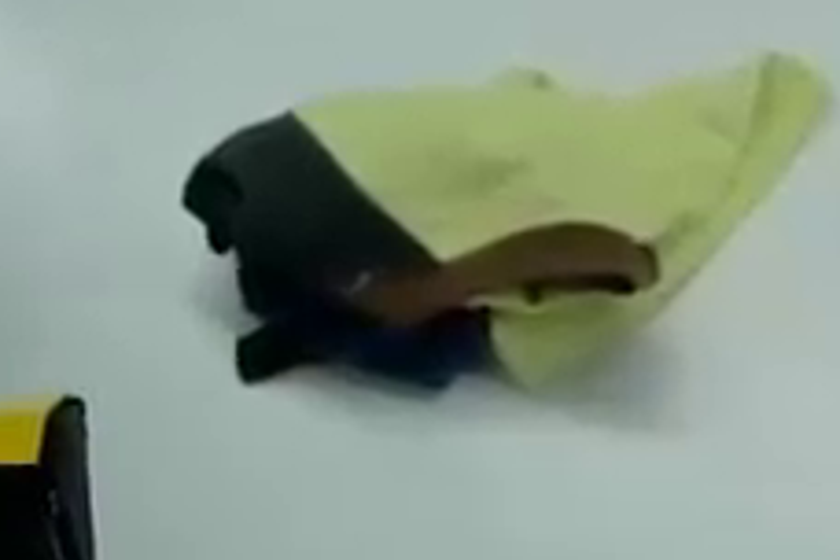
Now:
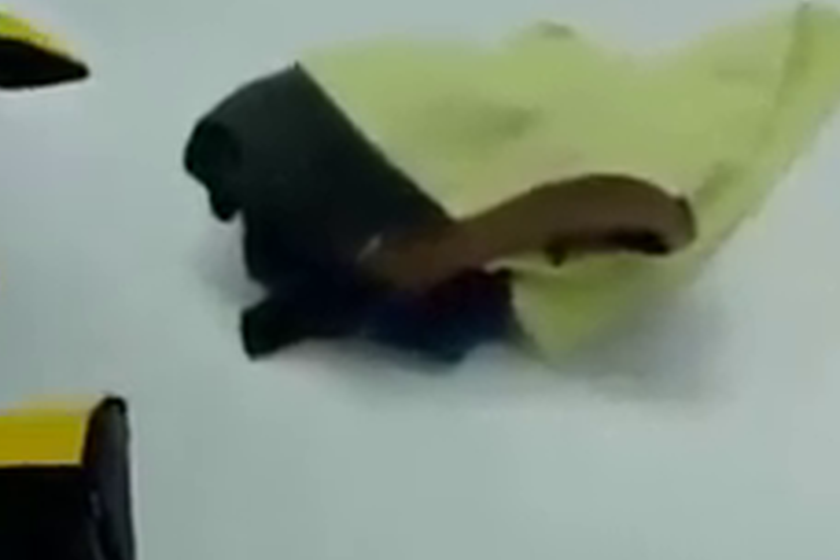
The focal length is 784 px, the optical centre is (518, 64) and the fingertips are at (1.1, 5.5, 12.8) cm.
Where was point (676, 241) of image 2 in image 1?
[641, 282]
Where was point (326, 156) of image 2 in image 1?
[319, 199]
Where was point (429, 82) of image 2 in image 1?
[416, 131]
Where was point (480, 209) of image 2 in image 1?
[463, 252]
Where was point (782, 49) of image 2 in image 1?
[749, 98]
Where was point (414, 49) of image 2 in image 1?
[402, 98]
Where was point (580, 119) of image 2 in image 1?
[558, 168]
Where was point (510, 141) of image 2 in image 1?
[492, 189]
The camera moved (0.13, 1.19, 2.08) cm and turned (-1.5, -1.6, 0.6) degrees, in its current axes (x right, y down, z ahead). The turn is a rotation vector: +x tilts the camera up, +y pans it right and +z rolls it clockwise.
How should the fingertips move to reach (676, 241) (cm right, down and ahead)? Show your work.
Same point in image 1: (641, 282)
Lens distortion: too large to triangulate
Depth ≈ 23.7 cm
Right of the camera ≈ 4.9 cm
Down from the camera ≈ 5.5 cm
Offset = (right, down, depth) - fingertips = (4.9, 5.5, 23.7) - (1.1, 5.5, 12.8) = (3.8, 0.0, 10.9) cm
Would closing now pinch that exact spot? no
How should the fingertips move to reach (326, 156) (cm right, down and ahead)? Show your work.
Same point in image 1: (319, 199)
Lens distortion: too large to triangulate
Depth ≈ 27.6 cm
Right of the camera ≈ -7.0 cm
Down from the camera ≈ 3.3 cm
Offset = (right, down, depth) - fingertips = (-7.0, 3.3, 27.6) - (1.1, 5.5, 12.8) = (-8.1, -2.2, 14.8) cm
Would closing now pinch that exact spot? no
